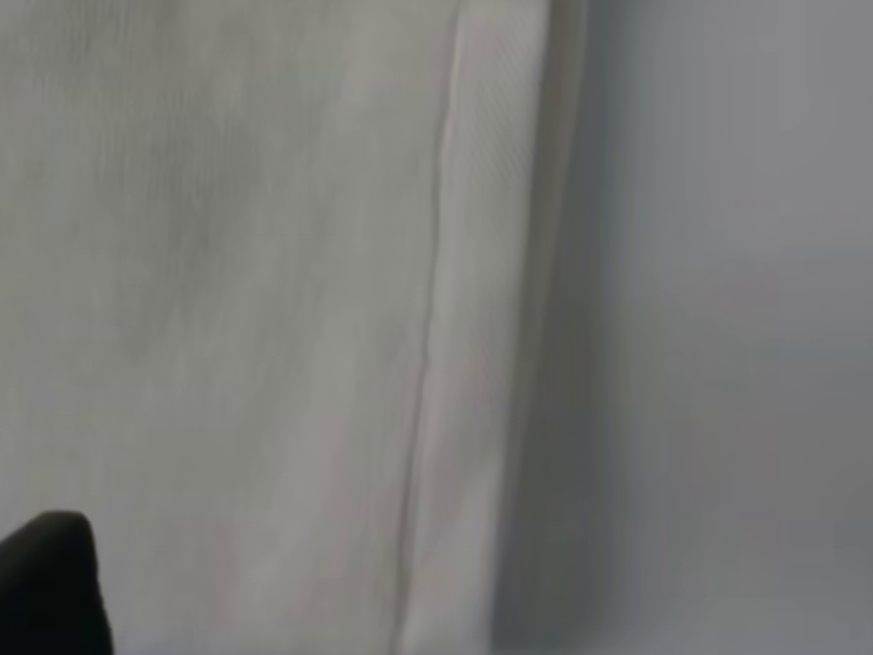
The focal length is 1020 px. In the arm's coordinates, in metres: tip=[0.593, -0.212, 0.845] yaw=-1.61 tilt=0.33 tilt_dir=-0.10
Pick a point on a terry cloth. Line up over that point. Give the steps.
Terry cloth: pixel (206, 263)
Going straight down, the gripper lands at: (444, 392)
Offset right in the picture ≈ -0.050 m
Offset up in the picture ≈ 0.027 m
Picture right, in the arm's axes = (cos(yaw), sin(yaw)) = (cos(-1.61), sin(-1.61)) = (-0.039, -0.999)
Picture up, in the arm's axes = (-sin(yaw), cos(yaw)) = (0.999, -0.039)
Move = offset right · picture right + offset up · picture up = -0.050 · (-0.039, -0.999) + 0.027 · (0.999, -0.039) = (0.029, 0.049) m
New position = tip + move = (0.593, -0.212) + (0.029, 0.049) = (0.622, -0.163) m
Length of the move = √(0.029² + 0.049²) = 0.057 m
Lined up already (within 0.02 m)? 0.057 ≥ 0.02, so no
